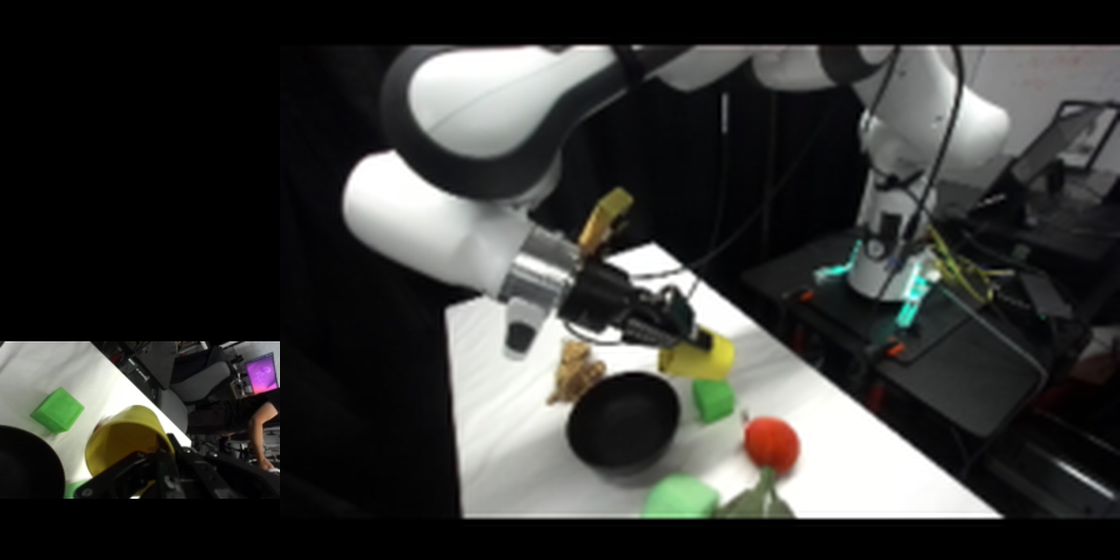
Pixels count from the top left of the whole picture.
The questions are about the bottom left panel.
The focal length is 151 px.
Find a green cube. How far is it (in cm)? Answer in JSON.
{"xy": [58, 410], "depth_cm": 24.8}
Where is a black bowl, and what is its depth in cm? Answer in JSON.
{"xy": [25, 464], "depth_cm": 23.6}
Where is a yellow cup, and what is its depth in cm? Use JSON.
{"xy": [127, 439], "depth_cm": 19.6}
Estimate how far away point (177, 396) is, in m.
1.320
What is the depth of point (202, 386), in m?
1.222
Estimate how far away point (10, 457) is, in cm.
22.7
